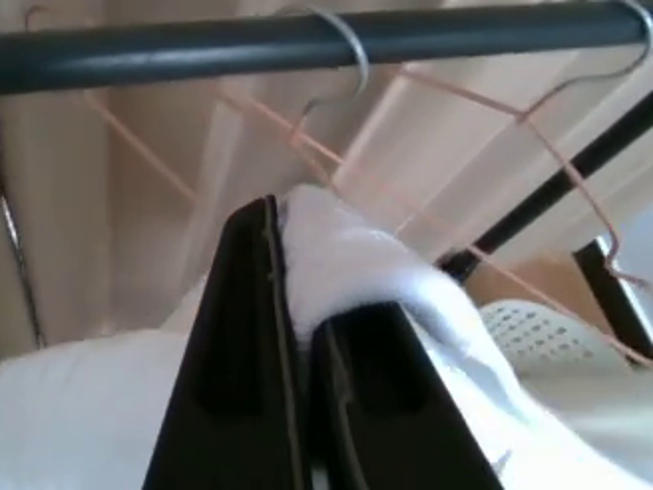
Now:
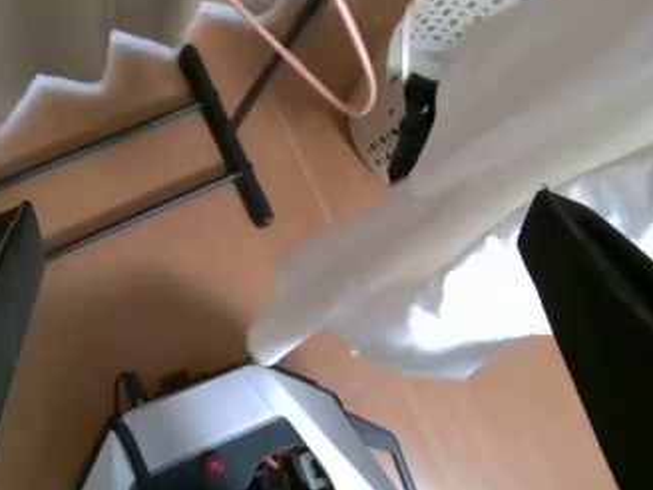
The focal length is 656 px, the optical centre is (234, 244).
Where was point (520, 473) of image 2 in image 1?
out of view
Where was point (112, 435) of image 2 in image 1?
out of view
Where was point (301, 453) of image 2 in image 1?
out of view
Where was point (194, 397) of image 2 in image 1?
out of view
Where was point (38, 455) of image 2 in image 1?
out of view
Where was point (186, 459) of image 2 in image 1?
out of view
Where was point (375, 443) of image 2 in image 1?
out of view
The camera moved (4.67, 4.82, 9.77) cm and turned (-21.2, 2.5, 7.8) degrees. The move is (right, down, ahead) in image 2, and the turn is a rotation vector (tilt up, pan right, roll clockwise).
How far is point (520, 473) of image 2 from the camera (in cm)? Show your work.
Same point in image 1: out of view, so can't triangulate
Depth ≈ 136.2 cm
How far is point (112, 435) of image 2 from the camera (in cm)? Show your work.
Same point in image 1: out of view, so can't triangulate
Depth ≈ 96.9 cm
